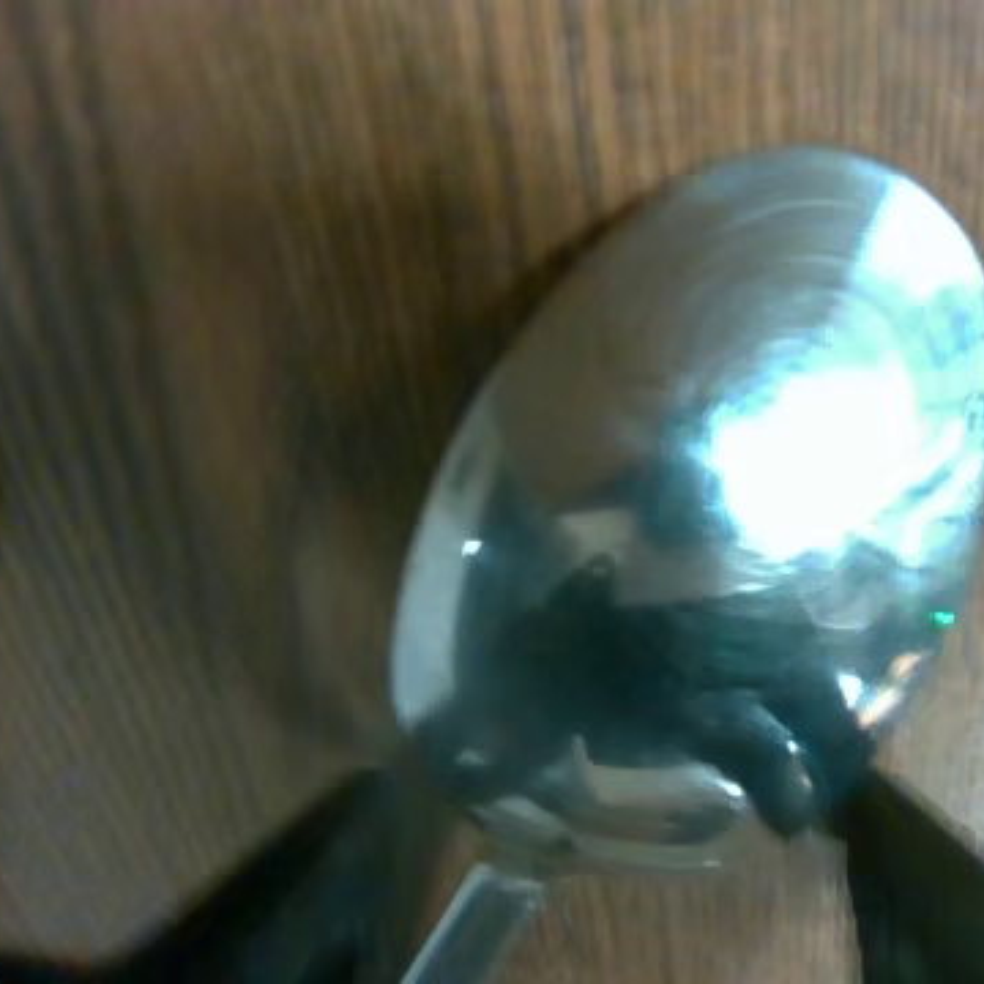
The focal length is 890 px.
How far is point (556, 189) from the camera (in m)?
0.069
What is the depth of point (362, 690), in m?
0.098
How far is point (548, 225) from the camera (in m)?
0.070
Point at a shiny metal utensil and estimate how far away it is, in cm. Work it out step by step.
Location: (698, 537)
Edges: (449, 453), (890, 718)
Size in pixels = √((890 - 449)² + (718 - 453)²) = 514 px
Real size ≈ 4.5 cm
Distance from the camera = focal length × real size / size in pixels = 890 × 4.5 / 514 = 7.8 cm
